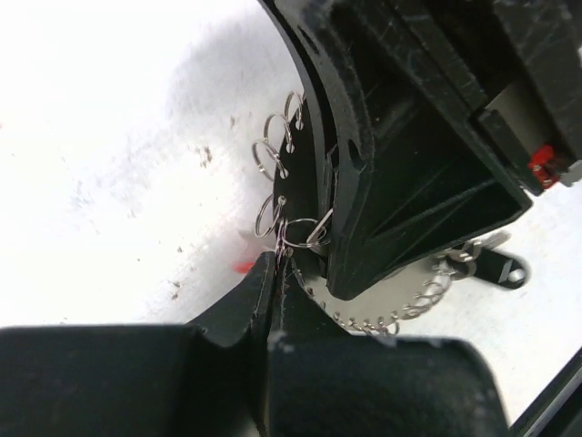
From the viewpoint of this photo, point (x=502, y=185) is 10.7 cm away.
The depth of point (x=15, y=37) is 19.4 cm.
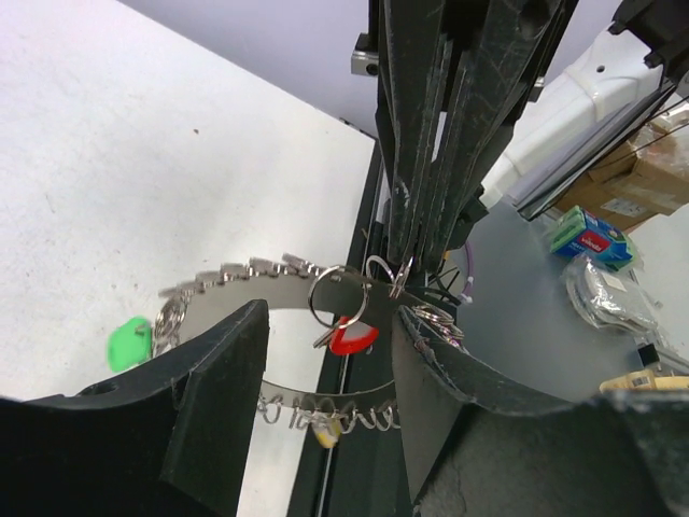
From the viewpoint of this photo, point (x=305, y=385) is 40.4 cm away.
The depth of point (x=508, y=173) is 44.2 cm.
